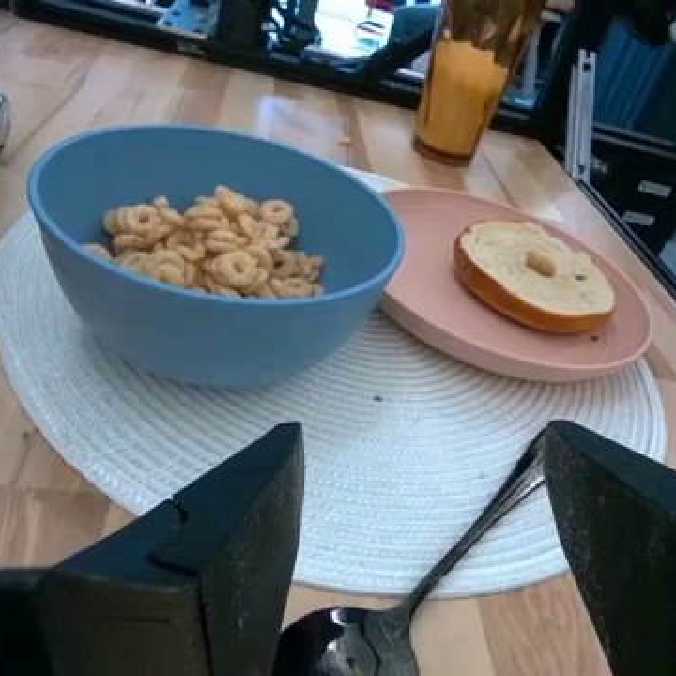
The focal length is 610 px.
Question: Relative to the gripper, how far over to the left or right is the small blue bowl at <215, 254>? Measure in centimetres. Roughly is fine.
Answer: Left 8 cm

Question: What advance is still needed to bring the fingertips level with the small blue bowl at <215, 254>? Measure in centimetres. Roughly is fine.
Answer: Around 18 cm

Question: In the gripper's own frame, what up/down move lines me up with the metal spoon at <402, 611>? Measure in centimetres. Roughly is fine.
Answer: Down 10 cm

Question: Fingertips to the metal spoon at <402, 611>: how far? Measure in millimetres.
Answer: Around 119 mm

